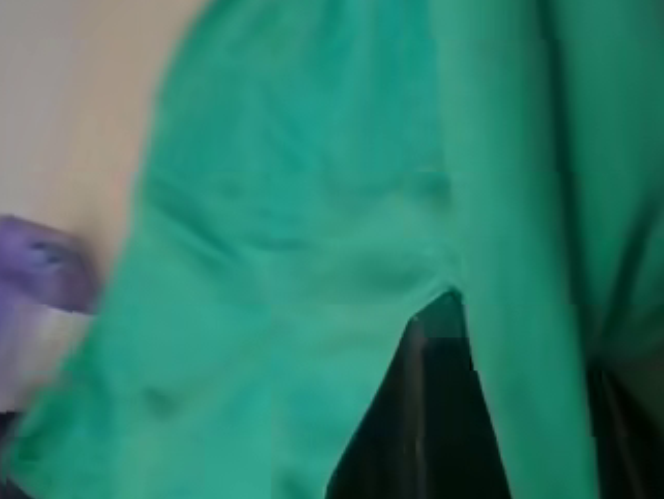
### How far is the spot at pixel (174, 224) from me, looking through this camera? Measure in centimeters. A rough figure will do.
Approximately 38 cm

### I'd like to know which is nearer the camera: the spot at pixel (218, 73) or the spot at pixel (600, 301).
The spot at pixel (600, 301)

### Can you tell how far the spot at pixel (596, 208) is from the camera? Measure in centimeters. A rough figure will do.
Approximately 7 cm

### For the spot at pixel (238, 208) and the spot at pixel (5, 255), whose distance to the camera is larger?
The spot at pixel (5, 255)

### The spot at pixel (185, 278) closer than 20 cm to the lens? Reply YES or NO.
NO

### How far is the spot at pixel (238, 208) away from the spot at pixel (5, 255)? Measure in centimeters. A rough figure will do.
Approximately 27 cm

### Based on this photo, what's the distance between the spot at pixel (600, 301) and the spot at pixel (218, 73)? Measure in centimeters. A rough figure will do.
Approximately 34 cm

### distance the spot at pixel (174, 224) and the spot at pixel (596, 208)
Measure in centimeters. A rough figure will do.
Approximately 32 cm

